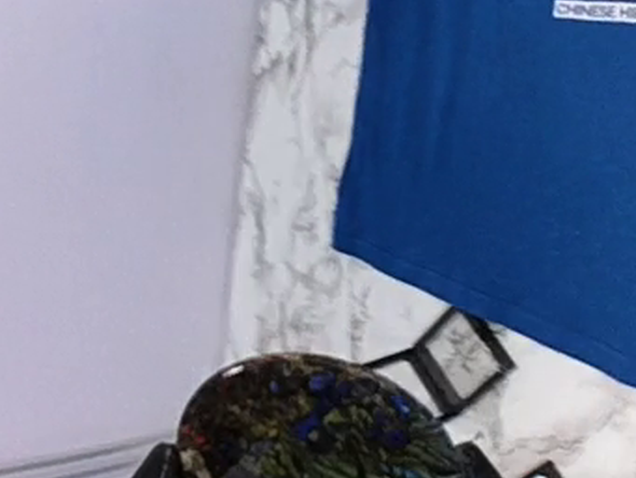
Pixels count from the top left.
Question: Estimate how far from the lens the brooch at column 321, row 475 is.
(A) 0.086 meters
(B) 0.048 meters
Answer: (A) 0.086 meters

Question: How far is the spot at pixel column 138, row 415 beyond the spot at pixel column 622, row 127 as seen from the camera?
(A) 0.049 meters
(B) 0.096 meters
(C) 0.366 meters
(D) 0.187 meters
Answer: (C) 0.366 meters

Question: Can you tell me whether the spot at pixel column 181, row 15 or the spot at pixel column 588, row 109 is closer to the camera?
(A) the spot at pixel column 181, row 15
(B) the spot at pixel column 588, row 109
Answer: (B) the spot at pixel column 588, row 109

